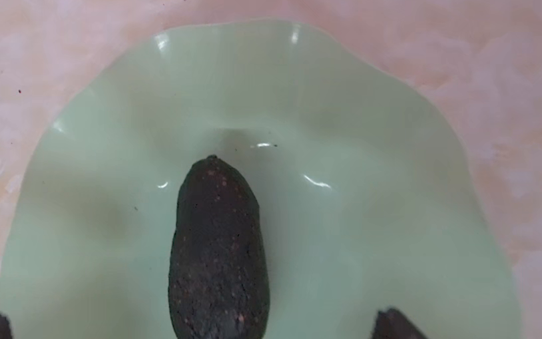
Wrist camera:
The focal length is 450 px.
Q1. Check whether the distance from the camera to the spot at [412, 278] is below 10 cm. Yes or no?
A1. no

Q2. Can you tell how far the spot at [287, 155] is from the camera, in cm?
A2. ~27.1 cm

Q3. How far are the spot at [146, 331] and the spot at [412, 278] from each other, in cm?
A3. ~13.9 cm

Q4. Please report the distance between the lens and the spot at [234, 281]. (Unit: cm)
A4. ~22.2 cm

